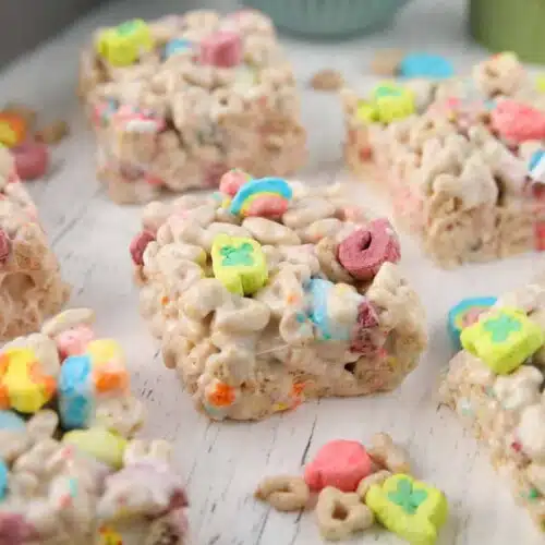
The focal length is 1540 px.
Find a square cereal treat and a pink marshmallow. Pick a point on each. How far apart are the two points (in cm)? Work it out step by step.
Square cereal treat: pixel (275, 295), depth ≈ 31.8 cm
Pink marshmallow: pixel (338, 467), depth ≈ 30.8 cm
Gap in the image plane ≈ 3.6 cm
Depth gap = 31.8 − 30.8 = 1.0 cm
Straight-line distance = √(gap in the image plane² + depth gap²) = √(3.6² + 1.0²) = 3.7 cm
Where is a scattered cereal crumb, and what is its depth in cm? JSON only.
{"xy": [386, 62], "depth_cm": 44.1}
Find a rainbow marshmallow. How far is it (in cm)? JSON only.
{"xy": [262, 197], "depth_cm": 34.0}
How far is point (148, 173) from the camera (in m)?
0.383
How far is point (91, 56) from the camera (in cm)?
40.8
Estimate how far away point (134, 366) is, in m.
0.338
